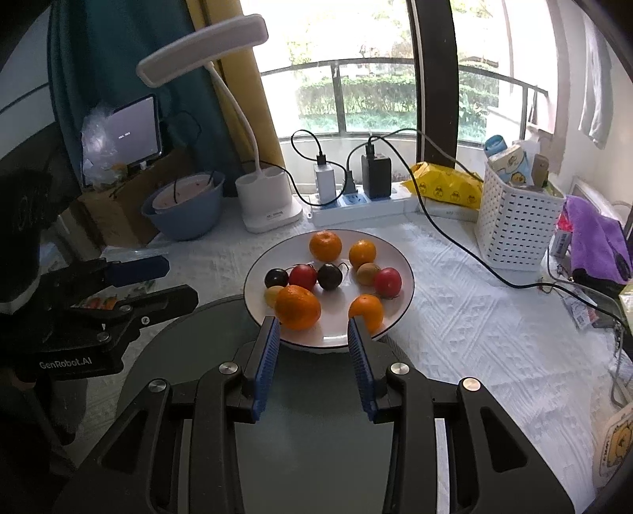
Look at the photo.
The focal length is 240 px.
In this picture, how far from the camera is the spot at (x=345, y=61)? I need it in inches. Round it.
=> 51 inches
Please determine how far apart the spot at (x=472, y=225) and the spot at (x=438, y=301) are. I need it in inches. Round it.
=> 7 inches
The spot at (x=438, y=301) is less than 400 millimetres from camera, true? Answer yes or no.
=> yes
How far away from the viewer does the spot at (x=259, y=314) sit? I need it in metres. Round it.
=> 0.23 metres
